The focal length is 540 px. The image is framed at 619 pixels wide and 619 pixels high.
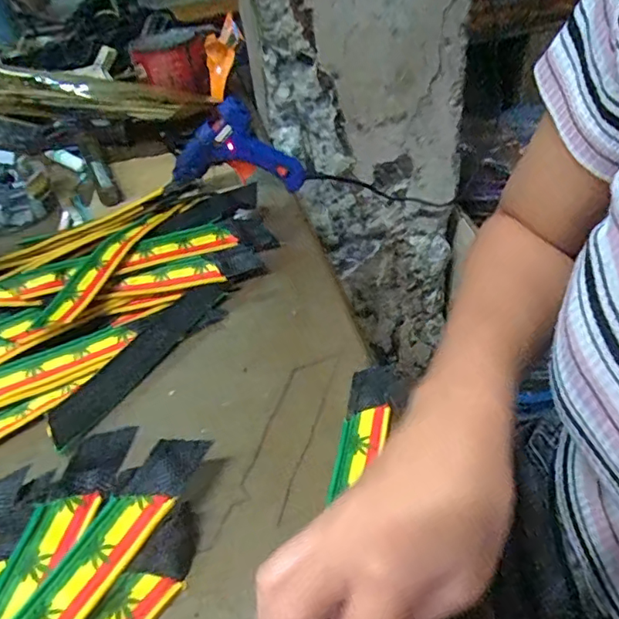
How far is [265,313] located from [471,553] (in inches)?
9.49

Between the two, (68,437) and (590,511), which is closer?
(590,511)

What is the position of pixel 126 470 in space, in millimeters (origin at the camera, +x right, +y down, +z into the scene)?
(-95, 83, 279)

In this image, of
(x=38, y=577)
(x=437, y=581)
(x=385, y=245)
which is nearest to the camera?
(x=437, y=581)

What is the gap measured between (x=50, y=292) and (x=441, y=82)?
43.2 centimetres

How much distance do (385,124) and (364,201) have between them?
0.310 ft

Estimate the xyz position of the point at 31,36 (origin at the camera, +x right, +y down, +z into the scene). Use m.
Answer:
(-0.651, -0.638, 1.258)

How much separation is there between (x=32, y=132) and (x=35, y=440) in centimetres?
55.8

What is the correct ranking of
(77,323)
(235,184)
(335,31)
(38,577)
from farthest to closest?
1. (235,184)
2. (335,31)
3. (77,323)
4. (38,577)

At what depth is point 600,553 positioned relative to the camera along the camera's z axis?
0.919 feet

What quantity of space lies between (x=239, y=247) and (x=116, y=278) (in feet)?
0.336

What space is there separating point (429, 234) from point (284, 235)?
27.0 cm

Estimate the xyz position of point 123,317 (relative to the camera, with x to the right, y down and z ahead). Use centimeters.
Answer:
(-14.3, 0.6, 41.4)

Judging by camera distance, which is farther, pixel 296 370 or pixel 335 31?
pixel 335 31

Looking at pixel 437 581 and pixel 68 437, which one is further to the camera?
pixel 68 437

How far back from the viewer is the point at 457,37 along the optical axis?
1.771ft

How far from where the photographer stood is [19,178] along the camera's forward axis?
61.5 centimetres

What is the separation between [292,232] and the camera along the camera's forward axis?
1.621 ft

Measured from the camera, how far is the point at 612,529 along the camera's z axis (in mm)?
277

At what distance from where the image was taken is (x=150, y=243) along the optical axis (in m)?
0.439

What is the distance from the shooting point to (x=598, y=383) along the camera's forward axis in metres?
0.223

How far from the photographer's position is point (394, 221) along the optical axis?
26.23 inches

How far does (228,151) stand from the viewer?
0.523m
